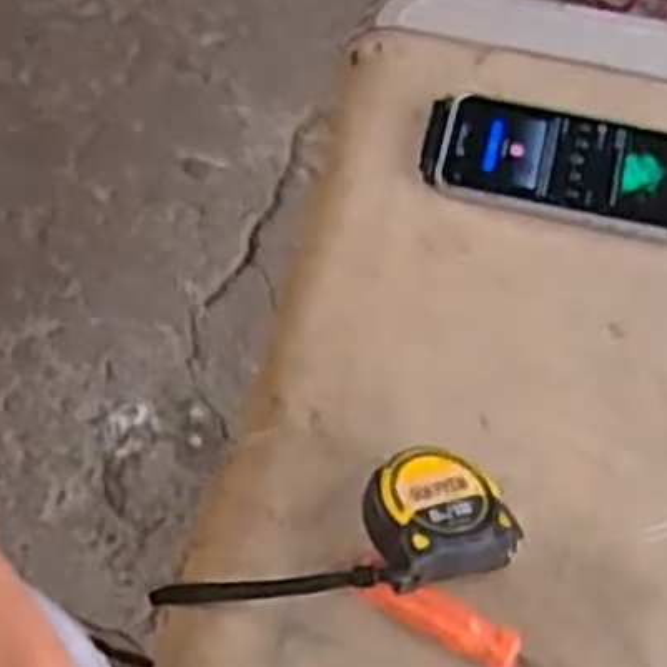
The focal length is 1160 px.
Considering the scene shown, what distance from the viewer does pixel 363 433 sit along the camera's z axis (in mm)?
654

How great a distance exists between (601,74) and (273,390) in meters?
0.31

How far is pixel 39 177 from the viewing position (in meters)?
1.70

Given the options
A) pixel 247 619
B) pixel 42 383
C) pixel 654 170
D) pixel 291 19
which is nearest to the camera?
pixel 247 619

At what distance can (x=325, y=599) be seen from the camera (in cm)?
59.7

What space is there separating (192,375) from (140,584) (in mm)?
292

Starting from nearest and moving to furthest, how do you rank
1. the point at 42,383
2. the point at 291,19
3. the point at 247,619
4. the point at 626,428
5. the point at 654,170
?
the point at 247,619 → the point at 626,428 → the point at 654,170 → the point at 42,383 → the point at 291,19

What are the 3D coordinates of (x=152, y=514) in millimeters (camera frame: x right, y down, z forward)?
(-223, 223, 1415)

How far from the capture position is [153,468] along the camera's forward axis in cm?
145.5

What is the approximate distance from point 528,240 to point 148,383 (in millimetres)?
899

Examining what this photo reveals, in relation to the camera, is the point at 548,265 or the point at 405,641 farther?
the point at 548,265

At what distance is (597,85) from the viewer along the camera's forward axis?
762mm

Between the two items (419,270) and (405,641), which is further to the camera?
(419,270)

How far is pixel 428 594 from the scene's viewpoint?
59.1 cm

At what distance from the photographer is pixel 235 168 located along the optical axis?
168.3cm

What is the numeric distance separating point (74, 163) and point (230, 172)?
0.23 m

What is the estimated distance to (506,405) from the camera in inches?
26.24

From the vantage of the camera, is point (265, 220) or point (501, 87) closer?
point (501, 87)

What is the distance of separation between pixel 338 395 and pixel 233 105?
3.730 ft

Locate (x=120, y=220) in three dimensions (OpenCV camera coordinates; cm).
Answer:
(-31.0, -16.4, 167.1)

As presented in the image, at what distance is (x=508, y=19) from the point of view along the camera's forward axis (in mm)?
806

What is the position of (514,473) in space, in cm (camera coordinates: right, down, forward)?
(9.9, 7.7, 64.8)

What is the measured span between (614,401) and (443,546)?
156 millimetres
